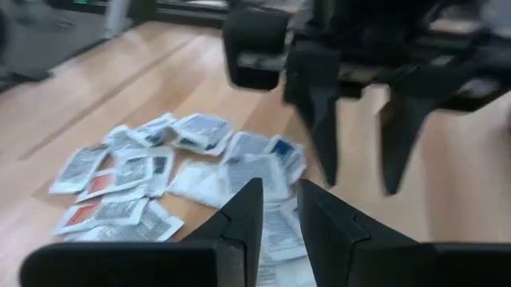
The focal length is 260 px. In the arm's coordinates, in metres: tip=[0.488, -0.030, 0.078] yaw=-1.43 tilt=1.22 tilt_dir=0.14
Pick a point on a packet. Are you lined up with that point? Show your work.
Packet: at (160, 172)
Spot straight below the gripper: (273, 271)
Error right in the picture ≈ -0.095 m
Error up in the picture ≈ 0.083 m
Picture right, in the arm's axes = (cos(yaw), sin(yaw)) = (cos(-1.43), sin(-1.43)) = (0.140, -0.990)
Picture up, in the arm's axes = (-sin(yaw), cos(yaw)) = (0.990, 0.140)
Move = error right × picture right + error up × picture up = -0.095 × (0.140, -0.990) + 0.083 × (0.990, 0.140) = (0.069, 0.106) m
Goal = tip + move = (0.488, -0.030) + (0.069, 0.106) = (0.557, 0.076) m
Length of the move = √(0.069² + 0.106²) = 0.126 m
Lined up (within 0.02 m)? 0.126 ≥ 0.02, so no
